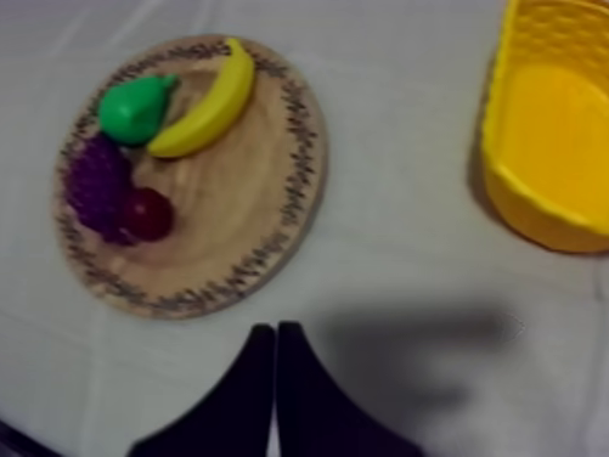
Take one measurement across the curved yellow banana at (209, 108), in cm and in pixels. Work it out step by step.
Actual size: about 12.6 cm
Edges: (173, 157), (248, 56)
Size in pixels = sqrt((248 - 173)^2 + (157 - 56)^2) = 126 px
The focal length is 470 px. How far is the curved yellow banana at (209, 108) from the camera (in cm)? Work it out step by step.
Distance from the camera = focal length * actual size / size in pixels = 470 * 12.6 / 126 = 47.0 cm
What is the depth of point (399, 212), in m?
0.42
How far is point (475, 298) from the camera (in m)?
0.38
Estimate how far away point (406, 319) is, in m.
0.39
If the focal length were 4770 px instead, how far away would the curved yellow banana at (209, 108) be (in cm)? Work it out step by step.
Distance from the camera = focal length * actual size / size in pixels = 4770 * 12.6 / 126 = 477.0 cm
